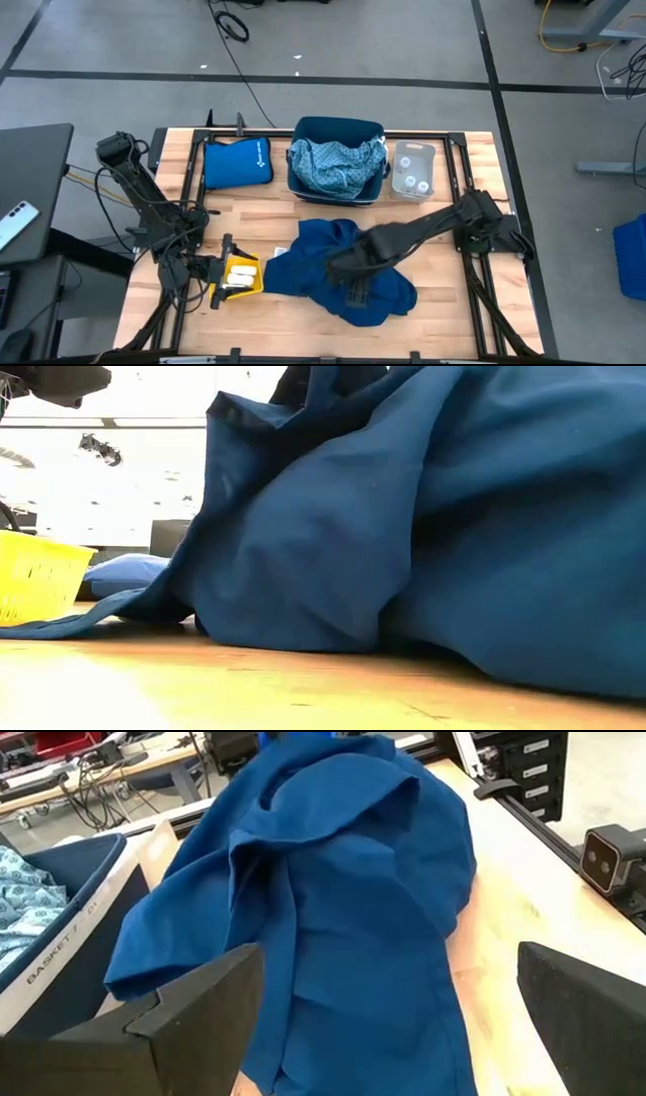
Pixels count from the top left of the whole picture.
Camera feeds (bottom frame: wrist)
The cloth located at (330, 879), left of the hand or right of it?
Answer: left
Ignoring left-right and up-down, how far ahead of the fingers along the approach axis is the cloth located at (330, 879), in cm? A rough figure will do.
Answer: 13 cm
